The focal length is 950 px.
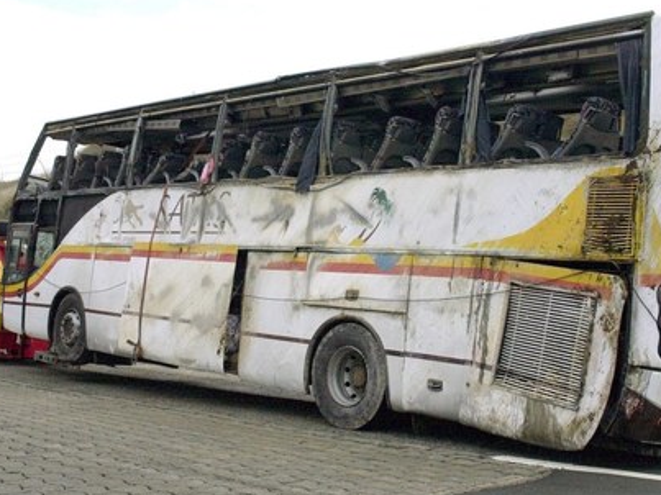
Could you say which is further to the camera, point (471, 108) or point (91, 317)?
point (91, 317)

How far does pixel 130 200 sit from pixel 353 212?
170 inches

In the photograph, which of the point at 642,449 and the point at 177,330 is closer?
the point at 642,449

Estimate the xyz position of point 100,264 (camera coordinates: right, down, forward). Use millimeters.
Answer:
(-3209, 240, 13281)

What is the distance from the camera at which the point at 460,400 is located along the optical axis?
850cm

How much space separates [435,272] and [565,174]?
1620mm

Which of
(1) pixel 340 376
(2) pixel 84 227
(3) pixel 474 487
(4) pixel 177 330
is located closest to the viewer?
(3) pixel 474 487

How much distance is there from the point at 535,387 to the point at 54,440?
4125 mm

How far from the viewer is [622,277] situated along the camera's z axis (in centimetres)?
752

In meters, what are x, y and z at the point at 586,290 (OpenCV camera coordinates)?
(2.06, 0.35, 7.64)

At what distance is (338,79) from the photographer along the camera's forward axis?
10361mm

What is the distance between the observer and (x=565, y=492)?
21.7ft

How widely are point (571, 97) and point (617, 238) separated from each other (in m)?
1.91

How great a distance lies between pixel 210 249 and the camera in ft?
37.4

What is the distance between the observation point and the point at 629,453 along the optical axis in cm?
854

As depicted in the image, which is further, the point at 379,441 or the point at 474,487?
the point at 379,441

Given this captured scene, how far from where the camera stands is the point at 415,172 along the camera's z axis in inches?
368

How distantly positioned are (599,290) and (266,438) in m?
3.39

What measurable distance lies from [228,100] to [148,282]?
258cm

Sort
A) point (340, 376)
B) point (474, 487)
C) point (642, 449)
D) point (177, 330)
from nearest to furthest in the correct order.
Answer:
point (474, 487) < point (642, 449) < point (340, 376) < point (177, 330)

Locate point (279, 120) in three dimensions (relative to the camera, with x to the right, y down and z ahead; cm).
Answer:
(-61, -153, 1139)

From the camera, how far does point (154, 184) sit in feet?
41.5

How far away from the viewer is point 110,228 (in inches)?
521
